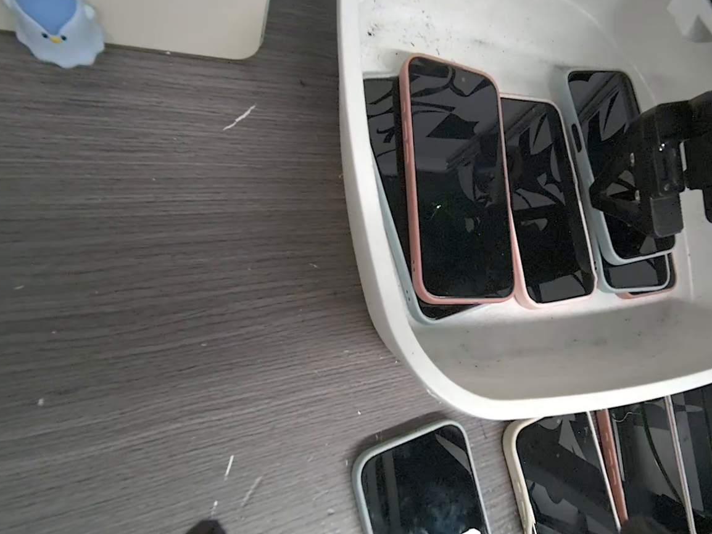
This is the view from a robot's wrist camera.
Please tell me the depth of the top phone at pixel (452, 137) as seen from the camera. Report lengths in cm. 26.6 cm.
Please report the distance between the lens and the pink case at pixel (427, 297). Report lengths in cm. 24.5 cm.
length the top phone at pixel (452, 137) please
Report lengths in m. 0.150 m.
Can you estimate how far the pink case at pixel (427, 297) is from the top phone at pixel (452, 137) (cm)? 10.0 cm.
